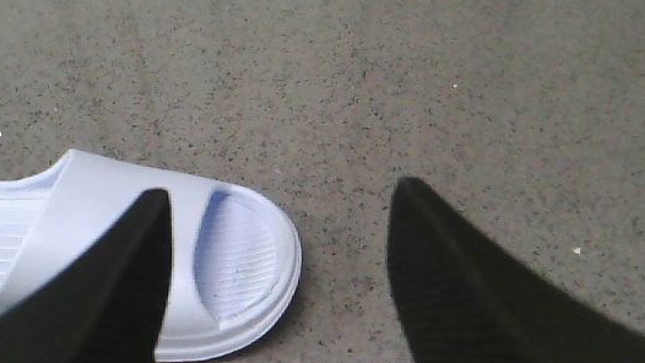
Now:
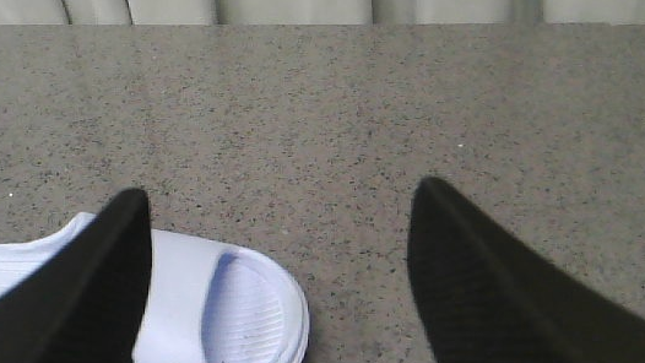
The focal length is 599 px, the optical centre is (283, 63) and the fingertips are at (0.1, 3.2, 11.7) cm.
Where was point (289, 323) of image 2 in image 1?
[281, 258]
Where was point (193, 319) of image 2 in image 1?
[185, 254]
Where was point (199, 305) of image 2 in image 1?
[190, 240]
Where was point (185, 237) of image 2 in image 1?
[178, 175]
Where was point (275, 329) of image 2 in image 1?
[267, 263]
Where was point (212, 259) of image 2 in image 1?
[205, 196]
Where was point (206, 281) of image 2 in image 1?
[198, 217]
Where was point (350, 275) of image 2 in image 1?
[342, 212]
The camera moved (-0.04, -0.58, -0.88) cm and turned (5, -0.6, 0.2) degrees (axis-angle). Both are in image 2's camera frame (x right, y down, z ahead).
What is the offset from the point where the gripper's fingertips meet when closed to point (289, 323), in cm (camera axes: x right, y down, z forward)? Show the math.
Same point in image 1: (281, 258)
Lens distortion: small
With the camera's turn undone = (281, 258) rotated by (-5, 0.6, -0.2) degrees = (288, 318)
Shift in y = 318 − 323 = -5 px, too small to triangulate
Depth by eye ≈ 28.8 cm
Right of the camera = (x − centre x) × depth / focal length = (289 − 283) × 28.8 / 599 = 0.3 cm
Down from the camera = (y − centre y) × depth / focal length = (323 − 63) × 28.8 / 599 = 12.5 cm
Offset = (right, down, depth) − fingertips = (0.3, 12.5, 28.8) − (0.1, 3.2, 11.7) = (0.2, 9.3, 17.1) cm
Between the fingers? no
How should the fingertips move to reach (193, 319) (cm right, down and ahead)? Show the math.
Same point in image 1: (185, 254)
Lens distortion: small
With the camera's turn undone = (185, 254) rotated by (-5, 0.6, -0.2) degrees = (189, 313)
Shift in y = 313 − 319 = -6 px, too small to triangulate
Depth by eye ≈ 28.0 cm
Right of the camera = (x − centre x) × depth / focal length = (193 − 283) × 28.0 / 599 = -4.2 cm
Down from the camera = (y − centre y) × depth / focal length = (319 − 63) × 28.0 / 599 = 12.0 cm
Offset = (right, down, depth) − fingertips = (-4.2, 12.0, 28.0) − (0.1, 3.2, 11.7) = (-4.3, 8.8, 16.3) cm
Between the fingers? no
